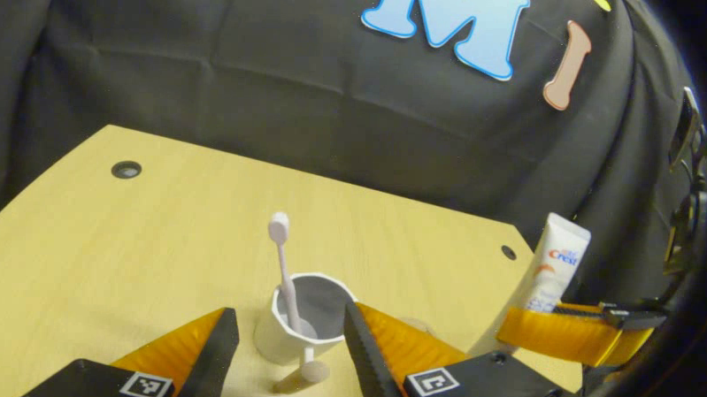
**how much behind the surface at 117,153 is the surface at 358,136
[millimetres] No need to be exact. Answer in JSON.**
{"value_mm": 232}

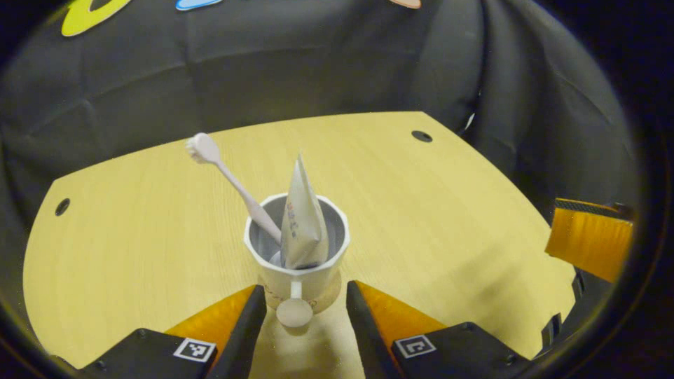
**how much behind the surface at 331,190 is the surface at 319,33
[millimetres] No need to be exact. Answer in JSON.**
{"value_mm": 80}

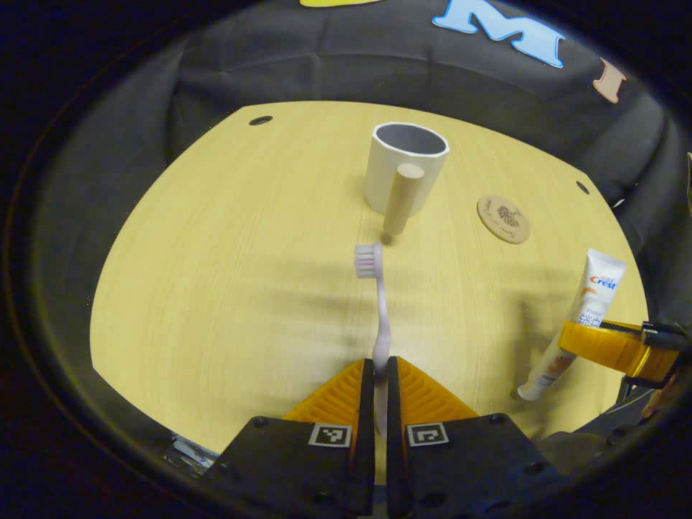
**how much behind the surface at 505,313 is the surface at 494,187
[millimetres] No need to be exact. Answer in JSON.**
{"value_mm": 107}

